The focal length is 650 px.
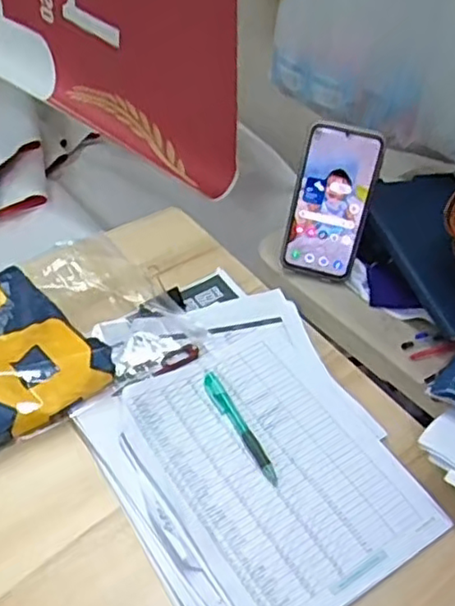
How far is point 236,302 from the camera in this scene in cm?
75.5

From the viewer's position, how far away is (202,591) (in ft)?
1.699

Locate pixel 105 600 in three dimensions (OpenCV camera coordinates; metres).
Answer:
(-0.099, 0.242, 0.512)

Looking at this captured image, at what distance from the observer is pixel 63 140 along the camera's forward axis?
217.5cm

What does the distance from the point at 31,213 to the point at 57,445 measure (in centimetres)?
141.3

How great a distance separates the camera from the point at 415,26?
2.370 feet

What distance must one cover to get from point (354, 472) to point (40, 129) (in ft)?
5.846

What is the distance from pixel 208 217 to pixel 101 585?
120.5cm

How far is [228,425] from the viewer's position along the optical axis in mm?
633

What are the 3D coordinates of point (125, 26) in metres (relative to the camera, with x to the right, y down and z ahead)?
(-0.216, -0.582, 1.424)

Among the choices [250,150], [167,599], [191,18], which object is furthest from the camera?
[250,150]

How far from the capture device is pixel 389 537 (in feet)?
1.870

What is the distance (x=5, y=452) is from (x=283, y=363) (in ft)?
0.975

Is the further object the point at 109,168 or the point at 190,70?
the point at 109,168

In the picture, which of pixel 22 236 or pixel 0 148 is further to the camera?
pixel 0 148

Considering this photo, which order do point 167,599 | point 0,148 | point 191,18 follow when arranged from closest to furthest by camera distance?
point 167,599 < point 191,18 < point 0,148

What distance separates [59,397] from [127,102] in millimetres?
1028

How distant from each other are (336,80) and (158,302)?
1.156 ft

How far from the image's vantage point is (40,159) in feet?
6.675

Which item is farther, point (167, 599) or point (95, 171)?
point (95, 171)

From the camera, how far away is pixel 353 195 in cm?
70.5

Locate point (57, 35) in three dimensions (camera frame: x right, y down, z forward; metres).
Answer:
(-0.405, -0.636, 1.607)

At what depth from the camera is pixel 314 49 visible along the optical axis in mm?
829
